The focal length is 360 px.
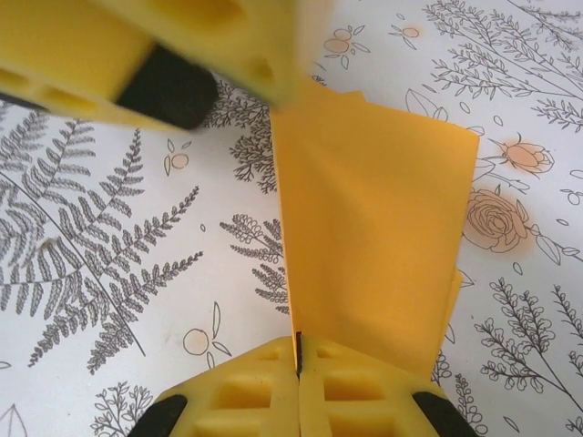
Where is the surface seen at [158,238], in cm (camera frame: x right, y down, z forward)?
(-5.0, 0.7, 13.1)

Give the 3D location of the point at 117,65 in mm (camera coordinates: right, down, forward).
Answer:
(-34, -29, 68)

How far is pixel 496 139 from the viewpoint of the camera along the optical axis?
0.508 ft

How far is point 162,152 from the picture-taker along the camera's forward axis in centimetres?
15.0

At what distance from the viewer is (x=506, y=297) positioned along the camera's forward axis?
12.1 cm

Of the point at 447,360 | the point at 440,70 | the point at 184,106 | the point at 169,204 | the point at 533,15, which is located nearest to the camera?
the point at 184,106

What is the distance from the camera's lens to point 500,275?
12.5cm

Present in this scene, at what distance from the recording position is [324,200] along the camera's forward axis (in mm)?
133

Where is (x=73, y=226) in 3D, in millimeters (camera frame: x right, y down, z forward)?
(-83, 3, 132)

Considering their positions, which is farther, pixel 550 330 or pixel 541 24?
pixel 541 24

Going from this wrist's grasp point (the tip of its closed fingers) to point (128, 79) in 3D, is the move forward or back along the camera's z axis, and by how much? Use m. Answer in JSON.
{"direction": "back", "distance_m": 0.020}

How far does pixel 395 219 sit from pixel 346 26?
12.2 cm

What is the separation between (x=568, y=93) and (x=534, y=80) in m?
0.02

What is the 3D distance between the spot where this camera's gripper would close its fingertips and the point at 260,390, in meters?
0.02

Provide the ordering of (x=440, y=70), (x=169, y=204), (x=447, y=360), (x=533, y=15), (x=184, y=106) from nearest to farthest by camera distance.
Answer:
(x=184, y=106)
(x=447, y=360)
(x=169, y=204)
(x=440, y=70)
(x=533, y=15)

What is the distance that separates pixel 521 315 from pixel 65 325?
0.15 metres

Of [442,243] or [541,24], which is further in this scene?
[541,24]

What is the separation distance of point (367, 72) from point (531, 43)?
0.307 ft

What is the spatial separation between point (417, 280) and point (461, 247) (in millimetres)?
25

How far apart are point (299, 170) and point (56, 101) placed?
8.1cm

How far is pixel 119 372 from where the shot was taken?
10.9 cm

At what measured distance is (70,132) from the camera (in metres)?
0.15

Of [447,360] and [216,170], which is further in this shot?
[216,170]

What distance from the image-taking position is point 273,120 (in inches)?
5.93

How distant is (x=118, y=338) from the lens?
0.11 m

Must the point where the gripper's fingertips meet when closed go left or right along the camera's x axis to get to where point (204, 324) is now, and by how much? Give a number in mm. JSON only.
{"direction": "left", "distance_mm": 30}

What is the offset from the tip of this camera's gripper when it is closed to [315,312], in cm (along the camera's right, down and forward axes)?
(0.6, -0.5, 2.0)
